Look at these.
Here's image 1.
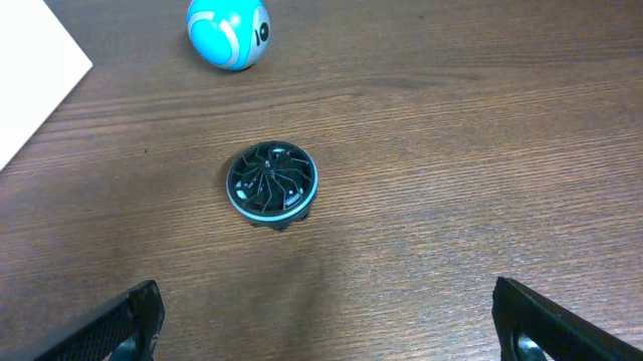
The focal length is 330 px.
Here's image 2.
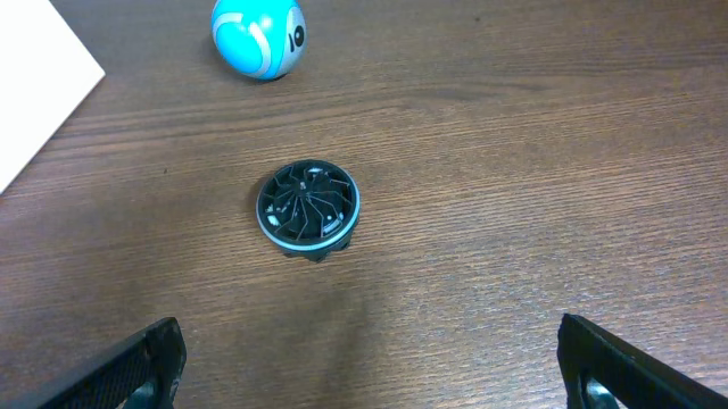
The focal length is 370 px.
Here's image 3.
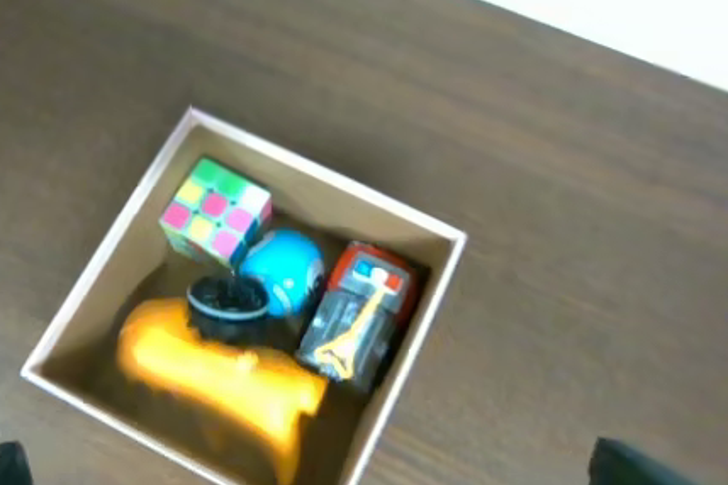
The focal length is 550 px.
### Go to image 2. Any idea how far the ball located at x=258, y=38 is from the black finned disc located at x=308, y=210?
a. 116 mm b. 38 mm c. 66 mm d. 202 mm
a

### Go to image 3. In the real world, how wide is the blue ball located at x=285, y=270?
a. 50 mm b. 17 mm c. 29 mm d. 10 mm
a

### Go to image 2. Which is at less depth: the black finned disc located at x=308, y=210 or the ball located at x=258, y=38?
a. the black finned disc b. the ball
a

